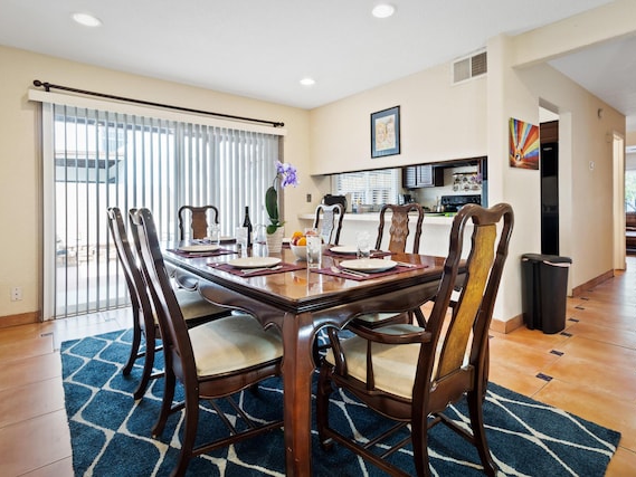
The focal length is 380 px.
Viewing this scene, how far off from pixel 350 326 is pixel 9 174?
353 cm

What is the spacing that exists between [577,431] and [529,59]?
2.74 meters

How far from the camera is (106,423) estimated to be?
71.8 inches

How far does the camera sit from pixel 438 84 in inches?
148

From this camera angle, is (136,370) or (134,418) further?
(136,370)

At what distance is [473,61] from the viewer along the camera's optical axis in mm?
3421

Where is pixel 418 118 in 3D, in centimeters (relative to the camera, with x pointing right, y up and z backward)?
(107, 127, -398)

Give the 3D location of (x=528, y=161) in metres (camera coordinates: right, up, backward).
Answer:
(1.88, 0.69, -3.35)

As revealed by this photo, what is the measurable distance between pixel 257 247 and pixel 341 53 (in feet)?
6.60

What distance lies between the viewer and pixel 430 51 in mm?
3425

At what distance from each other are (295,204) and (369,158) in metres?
1.29

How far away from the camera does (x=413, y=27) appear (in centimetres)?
295

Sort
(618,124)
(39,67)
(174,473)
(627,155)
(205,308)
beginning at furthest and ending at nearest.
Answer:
1. (627,155)
2. (618,124)
3. (39,67)
4. (205,308)
5. (174,473)

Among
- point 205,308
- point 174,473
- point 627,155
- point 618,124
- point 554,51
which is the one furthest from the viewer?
point 627,155

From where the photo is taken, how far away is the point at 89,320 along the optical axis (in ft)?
11.5

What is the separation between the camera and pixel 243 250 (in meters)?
2.42

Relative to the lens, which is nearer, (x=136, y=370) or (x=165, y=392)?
(x=165, y=392)

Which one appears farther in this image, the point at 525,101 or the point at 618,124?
the point at 618,124

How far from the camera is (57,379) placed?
2320 mm

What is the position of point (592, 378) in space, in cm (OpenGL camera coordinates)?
(169, -86, -231)

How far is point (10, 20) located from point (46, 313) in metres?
2.42

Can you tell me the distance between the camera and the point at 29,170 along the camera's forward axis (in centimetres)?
340

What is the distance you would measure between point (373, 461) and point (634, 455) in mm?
1167
